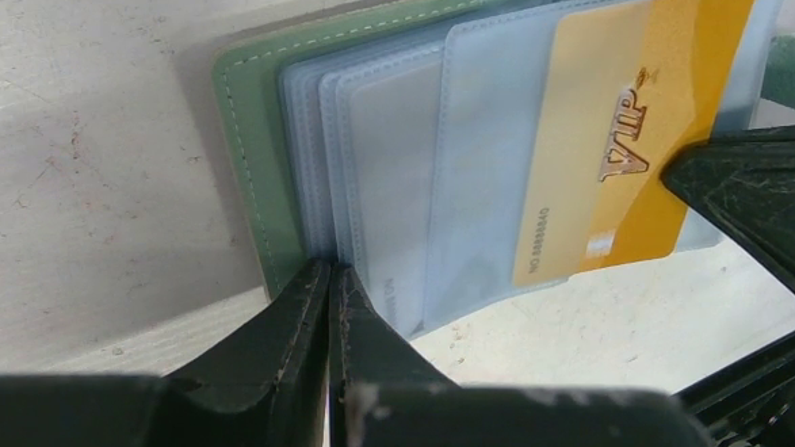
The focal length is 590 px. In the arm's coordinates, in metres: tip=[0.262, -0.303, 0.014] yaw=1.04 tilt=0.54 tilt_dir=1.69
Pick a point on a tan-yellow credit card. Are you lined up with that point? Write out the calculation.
Tan-yellow credit card: at (645, 50)
Going straight down, the gripper lands at: (317, 255)
Error right in the image: about 0.078 m
Error up in the image: about 0.051 m
Image right, in the arm's axes = (cos(yaw), sin(yaw)) = (cos(1.04), sin(1.04)) = (0.506, 0.862)
Image up, in the arm's axes = (-sin(yaw), cos(yaw)) = (-0.862, 0.506)
Move = error right * image right + error up * image up = 0.078 * (0.506, 0.862) + 0.051 * (-0.862, 0.506) = (-0.004, 0.093) m
Target = tip + move = (0.262, -0.303) + (-0.004, 0.093) = (0.258, -0.210) m
Distance to move = sqrt((-0.004)^2 + 0.093^2) = 0.093 m
Lined up (within 0.02 m)? 0.093 >= 0.02, so no
